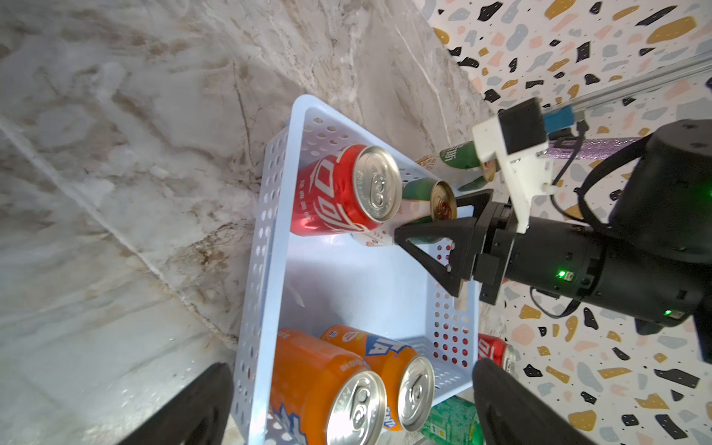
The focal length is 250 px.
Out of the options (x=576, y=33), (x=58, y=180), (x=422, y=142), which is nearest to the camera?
(x=58, y=180)

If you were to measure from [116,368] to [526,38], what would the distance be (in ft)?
2.596

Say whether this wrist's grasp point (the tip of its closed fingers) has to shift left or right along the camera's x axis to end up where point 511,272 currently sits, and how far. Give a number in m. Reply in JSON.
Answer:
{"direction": "right", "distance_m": 0.130}

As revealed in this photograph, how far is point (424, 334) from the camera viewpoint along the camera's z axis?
417 millimetres

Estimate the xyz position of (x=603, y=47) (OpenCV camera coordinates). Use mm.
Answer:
(536, -370, 533)

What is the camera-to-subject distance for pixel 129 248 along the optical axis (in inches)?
6.93

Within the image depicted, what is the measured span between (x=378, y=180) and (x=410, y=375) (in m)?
0.148

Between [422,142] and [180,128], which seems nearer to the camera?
[180,128]

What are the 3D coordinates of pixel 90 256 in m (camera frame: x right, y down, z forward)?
(-0.171, 0.015, 0.163)

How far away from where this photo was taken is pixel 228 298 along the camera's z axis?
218 millimetres

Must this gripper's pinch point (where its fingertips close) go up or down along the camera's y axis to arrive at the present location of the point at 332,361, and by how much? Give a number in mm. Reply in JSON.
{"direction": "down", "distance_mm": 33}

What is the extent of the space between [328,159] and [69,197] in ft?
0.549

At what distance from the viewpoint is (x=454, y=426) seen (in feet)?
1.056

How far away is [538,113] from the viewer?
0.176m

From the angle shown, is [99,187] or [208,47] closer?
[99,187]

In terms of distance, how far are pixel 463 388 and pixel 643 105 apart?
794 mm

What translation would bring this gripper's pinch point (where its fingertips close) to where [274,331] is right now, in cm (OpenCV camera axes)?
(-5.0, 1.0, 6.6)

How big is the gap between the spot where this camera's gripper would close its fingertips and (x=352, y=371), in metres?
0.079

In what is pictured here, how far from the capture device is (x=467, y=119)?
1.903 feet

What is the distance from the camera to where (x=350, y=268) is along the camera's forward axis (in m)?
0.312

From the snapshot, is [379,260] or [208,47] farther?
[379,260]

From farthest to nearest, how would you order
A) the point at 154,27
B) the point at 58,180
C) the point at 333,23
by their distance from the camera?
1. the point at 333,23
2. the point at 154,27
3. the point at 58,180

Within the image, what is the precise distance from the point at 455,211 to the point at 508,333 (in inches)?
27.25

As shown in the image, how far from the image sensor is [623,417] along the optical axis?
57.1 centimetres

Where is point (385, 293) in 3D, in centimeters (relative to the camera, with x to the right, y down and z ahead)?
(4.8, 8.2, 35.5)

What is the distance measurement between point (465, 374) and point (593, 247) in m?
0.262

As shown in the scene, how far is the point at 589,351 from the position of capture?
2.055ft
